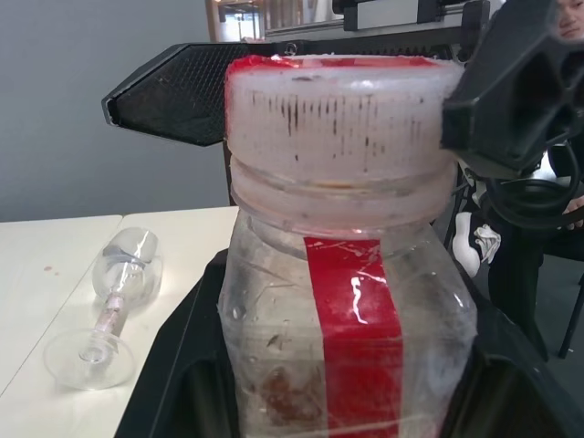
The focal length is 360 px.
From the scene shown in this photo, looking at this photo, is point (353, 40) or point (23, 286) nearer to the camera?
point (353, 40)

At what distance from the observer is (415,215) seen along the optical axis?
60mm

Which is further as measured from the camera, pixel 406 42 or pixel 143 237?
pixel 143 237

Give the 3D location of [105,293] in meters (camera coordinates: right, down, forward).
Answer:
(-0.188, 0.072, 0.360)

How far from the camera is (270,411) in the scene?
2.41 inches

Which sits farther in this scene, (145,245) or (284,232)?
(145,245)

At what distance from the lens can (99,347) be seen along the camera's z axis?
314mm

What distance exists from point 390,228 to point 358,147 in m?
0.01

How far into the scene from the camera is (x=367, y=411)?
0.197 feet

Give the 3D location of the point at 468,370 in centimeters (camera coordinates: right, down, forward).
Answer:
(2.9, 2.5, 6.0)

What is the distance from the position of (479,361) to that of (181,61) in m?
0.09

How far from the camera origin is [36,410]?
11.32 inches

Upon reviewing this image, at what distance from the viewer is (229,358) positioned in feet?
0.20

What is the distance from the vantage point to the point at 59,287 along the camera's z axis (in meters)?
0.43

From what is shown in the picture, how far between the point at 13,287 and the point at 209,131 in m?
0.47

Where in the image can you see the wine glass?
[113, 305]

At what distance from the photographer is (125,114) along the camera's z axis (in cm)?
7.9

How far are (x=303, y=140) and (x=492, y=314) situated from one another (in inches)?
1.80
